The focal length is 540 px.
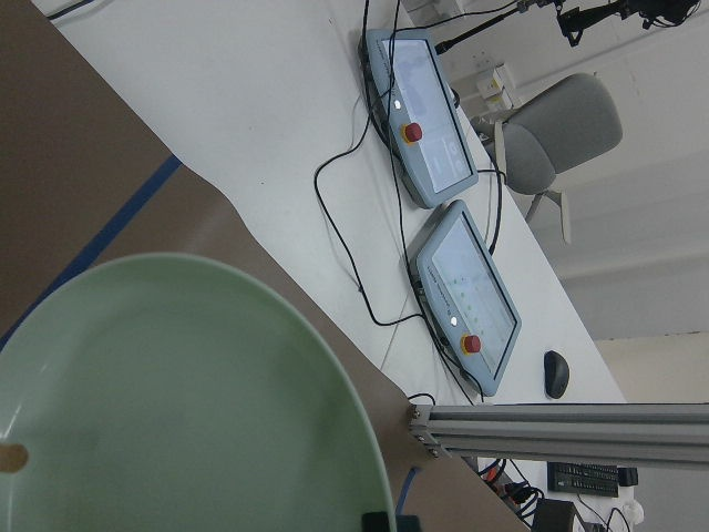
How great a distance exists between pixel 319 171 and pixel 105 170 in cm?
39.1

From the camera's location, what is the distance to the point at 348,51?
88.4 cm

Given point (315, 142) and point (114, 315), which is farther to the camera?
point (315, 142)

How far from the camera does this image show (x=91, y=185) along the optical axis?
404 millimetres

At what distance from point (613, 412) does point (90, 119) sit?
0.518 metres

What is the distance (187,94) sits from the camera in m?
0.634

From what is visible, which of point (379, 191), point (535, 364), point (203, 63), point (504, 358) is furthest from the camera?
point (535, 364)

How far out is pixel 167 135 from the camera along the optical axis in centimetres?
60.2

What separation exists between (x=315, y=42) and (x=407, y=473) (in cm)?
63.1

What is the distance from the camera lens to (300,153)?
2.497 feet

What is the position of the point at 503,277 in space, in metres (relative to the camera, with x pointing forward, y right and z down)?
(1.215, 0.226, 0.026)

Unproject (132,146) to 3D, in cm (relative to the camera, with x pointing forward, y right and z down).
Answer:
(43.6, -21.8, -9.6)

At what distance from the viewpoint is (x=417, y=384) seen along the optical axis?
0.885m

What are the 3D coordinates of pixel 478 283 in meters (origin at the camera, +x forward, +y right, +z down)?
(1.050, 0.146, 0.033)

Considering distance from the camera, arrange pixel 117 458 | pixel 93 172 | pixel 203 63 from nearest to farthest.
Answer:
1. pixel 117 458
2. pixel 93 172
3. pixel 203 63

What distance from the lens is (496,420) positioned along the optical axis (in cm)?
61.2

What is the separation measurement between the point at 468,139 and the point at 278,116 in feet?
1.722

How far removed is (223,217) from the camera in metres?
0.497

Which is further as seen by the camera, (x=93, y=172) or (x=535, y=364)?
(x=535, y=364)

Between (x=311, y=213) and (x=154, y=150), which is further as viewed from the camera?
(x=311, y=213)

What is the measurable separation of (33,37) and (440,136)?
2.362 feet

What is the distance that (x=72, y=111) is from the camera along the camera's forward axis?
1.326 feet

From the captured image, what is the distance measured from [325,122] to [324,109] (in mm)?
21
